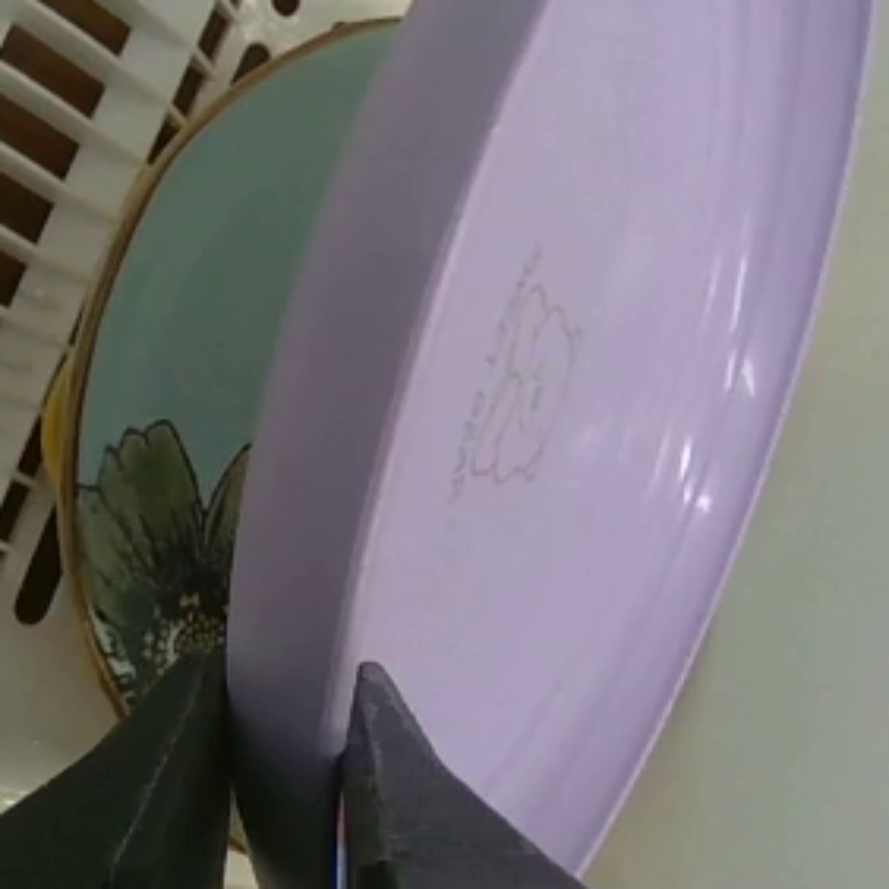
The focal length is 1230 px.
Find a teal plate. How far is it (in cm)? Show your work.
Location: (152, 430)
Endpoints: (98, 664), (268, 63)
Size in the image = √((268 - 98)² + (664 - 63)²) = 625 px
Actual size ≈ 12.1 cm
Depth = focal length · actual size / size in the image = 1230 · 12.1 / 625 = 23.8 cm
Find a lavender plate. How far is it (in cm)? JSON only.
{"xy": [553, 307], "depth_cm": 18.6}
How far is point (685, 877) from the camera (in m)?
0.317
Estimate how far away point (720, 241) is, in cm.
23.0
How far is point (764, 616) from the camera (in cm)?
32.9
